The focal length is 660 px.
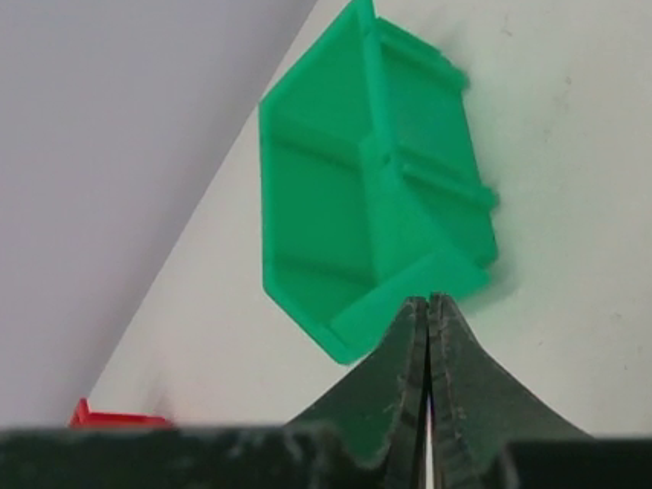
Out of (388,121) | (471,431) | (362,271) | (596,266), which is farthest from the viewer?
(362,271)

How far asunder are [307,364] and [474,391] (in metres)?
0.402

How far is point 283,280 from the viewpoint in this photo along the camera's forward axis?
15.30 inches

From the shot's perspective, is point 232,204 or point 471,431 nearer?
point 471,431

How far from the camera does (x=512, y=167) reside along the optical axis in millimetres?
358

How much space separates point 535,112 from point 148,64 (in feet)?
1.353

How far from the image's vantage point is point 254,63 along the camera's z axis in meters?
0.660

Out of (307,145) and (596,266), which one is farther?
(307,145)

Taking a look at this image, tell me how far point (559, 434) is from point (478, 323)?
28.3cm

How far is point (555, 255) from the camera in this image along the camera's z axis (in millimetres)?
318

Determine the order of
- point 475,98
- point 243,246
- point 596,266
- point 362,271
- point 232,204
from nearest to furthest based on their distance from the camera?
point 596,266, point 475,98, point 362,271, point 243,246, point 232,204

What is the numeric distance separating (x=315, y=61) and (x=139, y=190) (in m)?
0.359

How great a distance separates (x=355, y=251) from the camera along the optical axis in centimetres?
43.1

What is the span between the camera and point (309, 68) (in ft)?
1.399

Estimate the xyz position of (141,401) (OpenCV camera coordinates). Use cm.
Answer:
(-18.9, 16.4, 73.4)

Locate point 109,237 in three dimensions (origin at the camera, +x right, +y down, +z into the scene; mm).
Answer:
(-228, -8, 753)

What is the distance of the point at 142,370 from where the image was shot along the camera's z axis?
754mm

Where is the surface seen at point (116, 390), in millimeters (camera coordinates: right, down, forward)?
(-236, 168, 811)

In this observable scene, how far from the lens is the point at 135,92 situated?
65.7 cm

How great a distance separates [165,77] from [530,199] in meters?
0.427

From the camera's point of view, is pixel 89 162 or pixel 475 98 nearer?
pixel 475 98

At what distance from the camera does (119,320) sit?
83.0 cm

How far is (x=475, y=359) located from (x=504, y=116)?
30.1 centimetres
